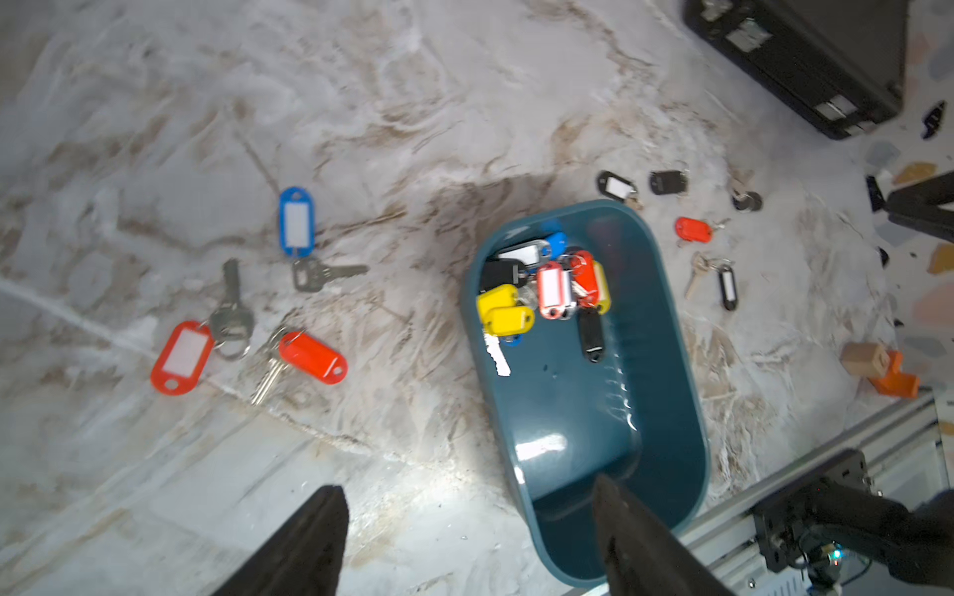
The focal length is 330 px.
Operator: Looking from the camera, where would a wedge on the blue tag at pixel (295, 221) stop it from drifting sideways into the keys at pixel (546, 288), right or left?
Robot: right
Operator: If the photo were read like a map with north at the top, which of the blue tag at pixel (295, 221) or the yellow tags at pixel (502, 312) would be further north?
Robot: the blue tag
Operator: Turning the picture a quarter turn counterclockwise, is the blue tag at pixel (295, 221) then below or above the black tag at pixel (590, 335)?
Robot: below
